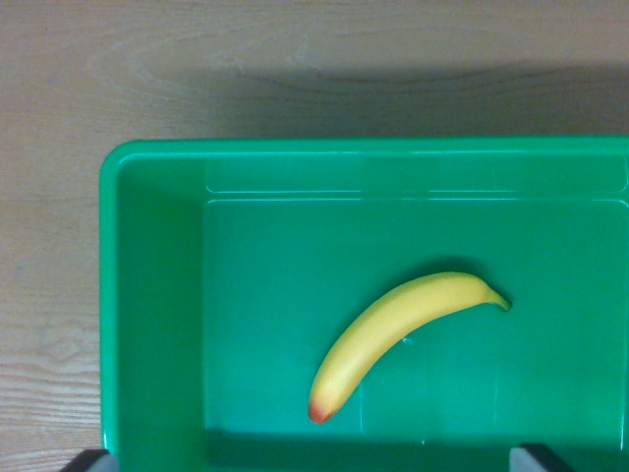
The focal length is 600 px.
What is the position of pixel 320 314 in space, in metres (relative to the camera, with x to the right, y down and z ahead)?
(0.002, 0.060, 0.500)

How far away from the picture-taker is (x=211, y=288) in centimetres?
50.5

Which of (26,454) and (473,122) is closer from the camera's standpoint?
(473,122)

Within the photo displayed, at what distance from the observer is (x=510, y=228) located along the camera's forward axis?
486 mm

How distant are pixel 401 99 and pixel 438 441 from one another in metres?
0.282

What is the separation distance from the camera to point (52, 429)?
525 millimetres

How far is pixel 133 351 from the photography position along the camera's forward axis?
0.401m

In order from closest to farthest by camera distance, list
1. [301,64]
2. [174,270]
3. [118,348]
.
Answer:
[118,348]
[174,270]
[301,64]

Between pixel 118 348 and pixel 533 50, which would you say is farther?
pixel 533 50

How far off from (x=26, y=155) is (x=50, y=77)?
0.070m

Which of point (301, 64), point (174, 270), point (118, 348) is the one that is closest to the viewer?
point (118, 348)

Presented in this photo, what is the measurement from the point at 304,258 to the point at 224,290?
0.073 metres

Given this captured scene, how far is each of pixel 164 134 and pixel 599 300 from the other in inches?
14.97

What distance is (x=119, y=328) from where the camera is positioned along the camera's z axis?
38.6cm

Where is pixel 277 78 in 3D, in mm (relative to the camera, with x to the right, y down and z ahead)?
(-34, -136, 498)

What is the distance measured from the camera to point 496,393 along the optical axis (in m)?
0.493

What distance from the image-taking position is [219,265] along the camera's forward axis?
1.655 ft

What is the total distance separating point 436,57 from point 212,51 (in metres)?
0.184

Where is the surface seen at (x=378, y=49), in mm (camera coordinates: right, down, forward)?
(49, -157, 490)

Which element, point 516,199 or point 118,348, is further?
point 516,199

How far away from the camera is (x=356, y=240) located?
49.5cm

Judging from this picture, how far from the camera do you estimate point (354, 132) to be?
49.4 cm

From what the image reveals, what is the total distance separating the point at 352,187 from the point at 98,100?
0.750 feet
